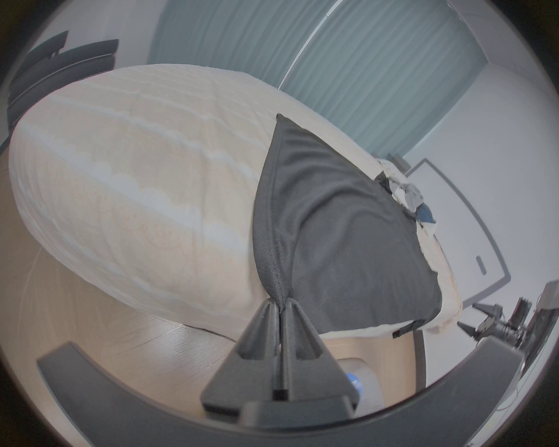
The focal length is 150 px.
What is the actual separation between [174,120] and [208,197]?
0.406 feet

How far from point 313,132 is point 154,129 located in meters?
0.420

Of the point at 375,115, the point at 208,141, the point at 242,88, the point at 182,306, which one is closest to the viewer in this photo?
the point at 182,306

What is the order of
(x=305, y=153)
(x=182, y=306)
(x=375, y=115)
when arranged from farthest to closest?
(x=375, y=115), (x=305, y=153), (x=182, y=306)

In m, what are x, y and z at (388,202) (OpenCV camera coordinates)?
(0.316, -0.062, 0.376)

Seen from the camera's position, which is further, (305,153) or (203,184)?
(305,153)

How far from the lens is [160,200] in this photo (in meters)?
0.086

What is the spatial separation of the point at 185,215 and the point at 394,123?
2.183 m

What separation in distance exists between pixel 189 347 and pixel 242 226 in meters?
0.432

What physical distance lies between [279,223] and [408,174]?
2.066 meters

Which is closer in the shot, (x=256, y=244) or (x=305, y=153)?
(x=256, y=244)

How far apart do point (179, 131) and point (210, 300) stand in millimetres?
168

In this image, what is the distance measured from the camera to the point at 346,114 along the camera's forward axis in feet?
4.372

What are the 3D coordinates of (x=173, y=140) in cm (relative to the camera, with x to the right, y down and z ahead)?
(-10.3, -8.1, 11.7)

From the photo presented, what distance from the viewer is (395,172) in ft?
3.779

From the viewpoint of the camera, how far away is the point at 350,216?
200 mm

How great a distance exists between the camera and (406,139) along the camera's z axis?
1.397 metres

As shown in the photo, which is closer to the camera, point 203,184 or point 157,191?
point 157,191

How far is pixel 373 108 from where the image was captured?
121.7 centimetres

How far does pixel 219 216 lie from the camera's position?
0.345 ft

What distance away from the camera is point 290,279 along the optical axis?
10.9 centimetres

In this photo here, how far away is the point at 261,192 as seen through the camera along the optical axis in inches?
5.39

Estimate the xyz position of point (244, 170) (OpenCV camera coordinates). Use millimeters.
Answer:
(-35, -54, 147)
